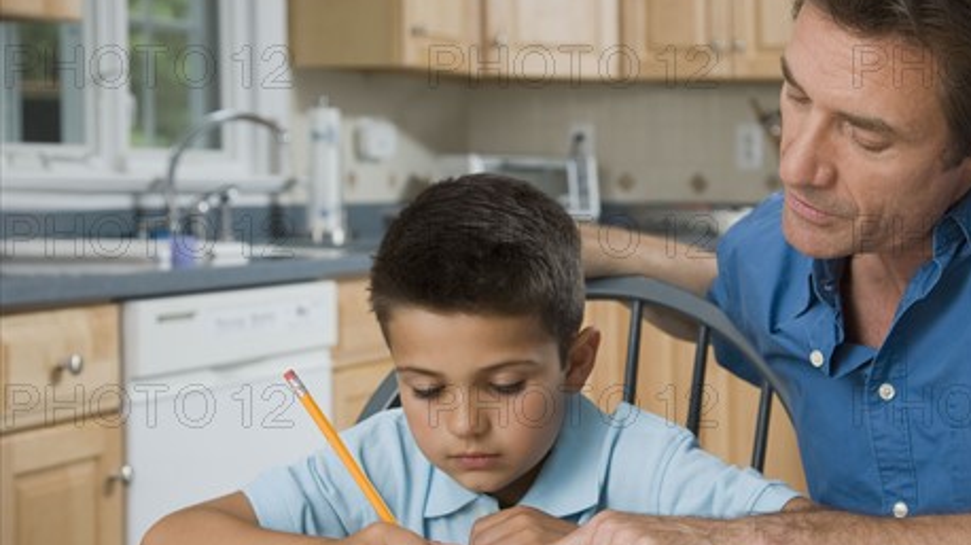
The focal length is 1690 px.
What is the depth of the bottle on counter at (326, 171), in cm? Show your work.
Edges: (322, 97), (327, 245)
Real size ≈ 37.8 cm
Size in pixels = √((327 − 322)² + (245 − 97)²) = 148 px
Depth = focal length × real size ÷ size in pixels = 1690 × 37.8 ÷ 148 = 431.6 cm
